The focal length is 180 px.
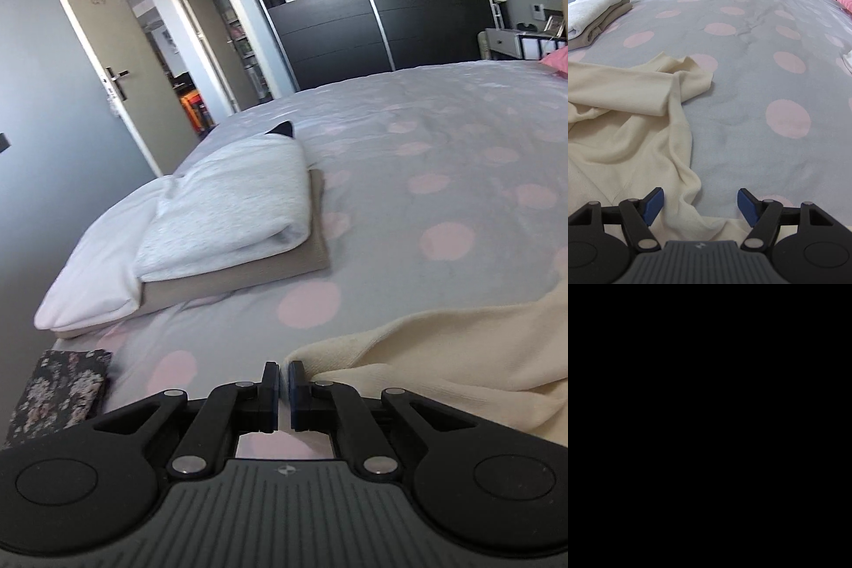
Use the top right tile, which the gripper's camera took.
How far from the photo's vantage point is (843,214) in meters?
0.178

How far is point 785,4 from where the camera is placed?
51.0 centimetres

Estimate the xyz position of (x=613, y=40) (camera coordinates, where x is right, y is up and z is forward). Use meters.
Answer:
(-0.235, 0.256, 0.350)

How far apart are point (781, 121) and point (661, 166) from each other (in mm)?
172

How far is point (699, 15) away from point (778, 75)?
11.41 inches

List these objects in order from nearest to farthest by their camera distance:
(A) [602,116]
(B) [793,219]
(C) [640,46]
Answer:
(B) [793,219]
(A) [602,116]
(C) [640,46]

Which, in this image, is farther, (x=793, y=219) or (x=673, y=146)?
(x=673, y=146)

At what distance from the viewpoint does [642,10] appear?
0.445m

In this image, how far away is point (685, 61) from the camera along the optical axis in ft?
0.730

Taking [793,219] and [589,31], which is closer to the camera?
[793,219]

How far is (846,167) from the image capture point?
208 millimetres

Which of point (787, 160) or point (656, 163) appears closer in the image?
point (656, 163)

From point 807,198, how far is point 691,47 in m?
0.322

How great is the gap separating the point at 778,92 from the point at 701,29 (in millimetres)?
240

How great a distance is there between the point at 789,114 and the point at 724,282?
25.1 centimetres

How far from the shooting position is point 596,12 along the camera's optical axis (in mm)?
321

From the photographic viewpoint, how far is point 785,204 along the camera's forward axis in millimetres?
188

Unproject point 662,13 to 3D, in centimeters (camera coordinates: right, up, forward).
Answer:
(-13.2, 37.9, 41.7)

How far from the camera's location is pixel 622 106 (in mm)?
184

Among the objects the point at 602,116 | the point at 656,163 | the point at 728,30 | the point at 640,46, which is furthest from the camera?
the point at 728,30

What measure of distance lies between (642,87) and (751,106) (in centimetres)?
15.0

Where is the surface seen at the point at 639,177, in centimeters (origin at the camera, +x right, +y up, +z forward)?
(-7.3, -3.7, 17.4)

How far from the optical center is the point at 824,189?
195 millimetres
